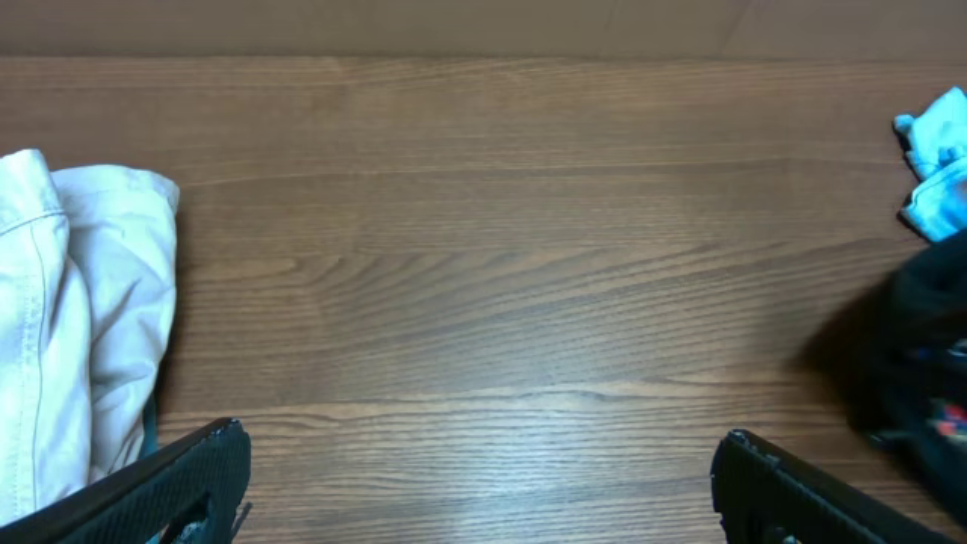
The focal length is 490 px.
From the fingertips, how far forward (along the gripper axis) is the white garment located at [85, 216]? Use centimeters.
25.0 cm
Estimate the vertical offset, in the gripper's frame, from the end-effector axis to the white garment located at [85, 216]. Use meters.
down by 0.041 m
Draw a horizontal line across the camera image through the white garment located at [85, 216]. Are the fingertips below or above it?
below
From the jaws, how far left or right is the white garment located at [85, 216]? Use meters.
left by 0.279 m
